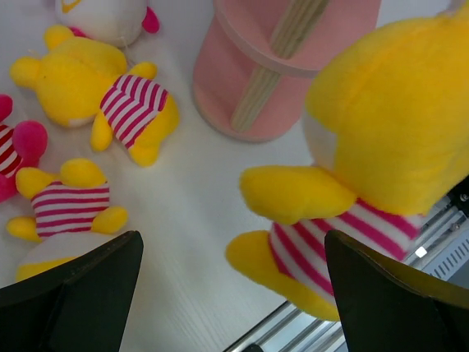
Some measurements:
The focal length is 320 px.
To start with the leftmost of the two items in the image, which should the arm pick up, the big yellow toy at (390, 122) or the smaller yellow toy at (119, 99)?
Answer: the smaller yellow toy
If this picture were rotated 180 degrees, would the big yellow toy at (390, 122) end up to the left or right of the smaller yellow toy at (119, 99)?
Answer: left
